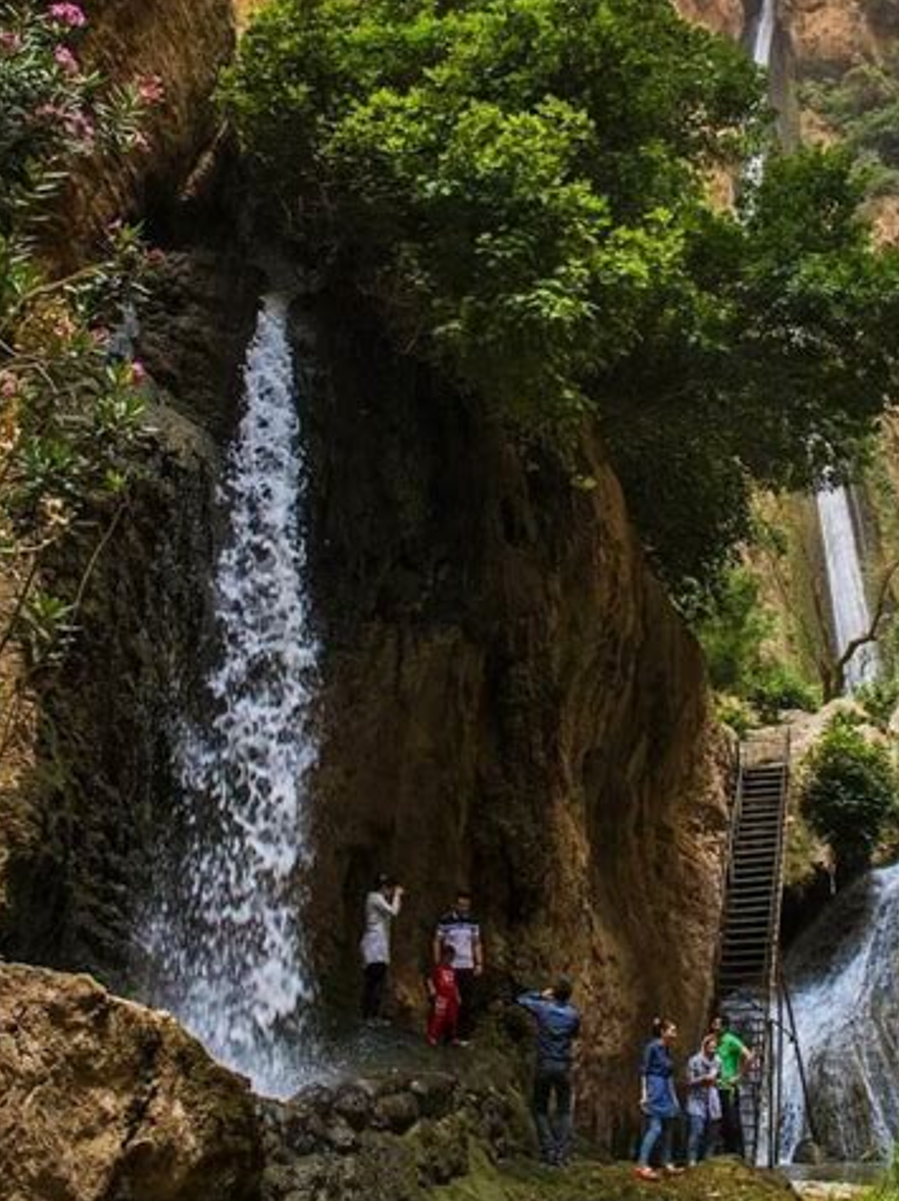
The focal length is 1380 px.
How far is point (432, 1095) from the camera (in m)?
9.430
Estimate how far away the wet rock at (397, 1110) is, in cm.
886.7
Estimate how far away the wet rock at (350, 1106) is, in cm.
858.6
